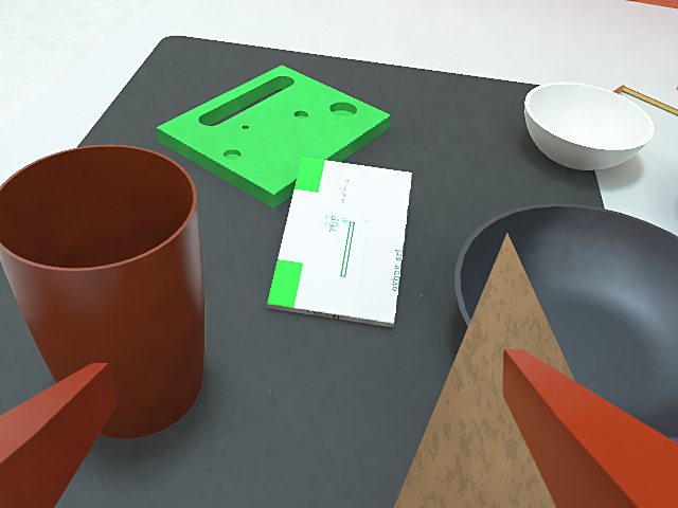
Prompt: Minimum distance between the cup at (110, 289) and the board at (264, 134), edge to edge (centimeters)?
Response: 12.2

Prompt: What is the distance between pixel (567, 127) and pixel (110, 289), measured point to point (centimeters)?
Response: 42.3

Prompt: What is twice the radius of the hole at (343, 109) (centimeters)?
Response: 2.2

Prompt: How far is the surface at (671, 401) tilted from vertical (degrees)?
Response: 60

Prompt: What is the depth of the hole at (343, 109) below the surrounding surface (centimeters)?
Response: 0.8

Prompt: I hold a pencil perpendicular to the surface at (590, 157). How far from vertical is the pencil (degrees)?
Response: 69

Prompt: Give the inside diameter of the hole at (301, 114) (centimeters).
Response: 1.1

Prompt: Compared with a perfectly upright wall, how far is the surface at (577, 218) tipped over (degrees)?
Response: 25

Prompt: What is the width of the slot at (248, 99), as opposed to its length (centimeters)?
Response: 1.8

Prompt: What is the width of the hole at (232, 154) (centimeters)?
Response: 1.3

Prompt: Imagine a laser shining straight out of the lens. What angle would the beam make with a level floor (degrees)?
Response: 43

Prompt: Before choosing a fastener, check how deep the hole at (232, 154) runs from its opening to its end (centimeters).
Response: 0.4

